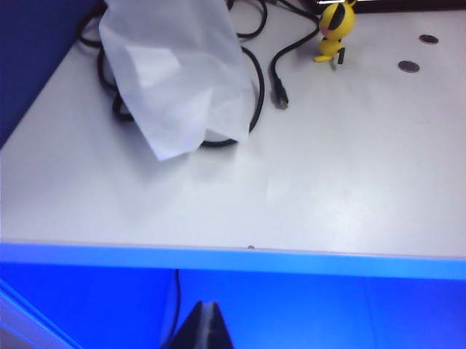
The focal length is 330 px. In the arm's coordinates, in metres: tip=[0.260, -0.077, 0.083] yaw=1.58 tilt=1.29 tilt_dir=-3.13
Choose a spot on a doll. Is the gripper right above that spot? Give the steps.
Doll: pixel (337, 25)
Spot straight below the gripper: below the image
Offset right in the image ≈ 0.086 m
Offset up in the image ≈ 0.247 m
Image right, in the arm's axes = (cos(yaw), sin(yaw)) = (cos(1.58), sin(1.58)) = (-0.009, 1.000)
Image up, in the arm's axes = (-sin(yaw), cos(yaw)) = (-1.000, -0.009)
Move = offset right · image right + offset up · image up = 0.086 · (-0.009, 1.000) + 0.247 · (-1.000, -0.009) = (-0.248, 0.084) m
New position = tip + move = (0.260, -0.077) + (-0.248, 0.084) = (0.012, 0.007) m
Distance to move = √((-0.248)² + 0.084²) = 0.262 m
Lined up (within 0.02 m)? 0.262 ≥ 0.02, so no
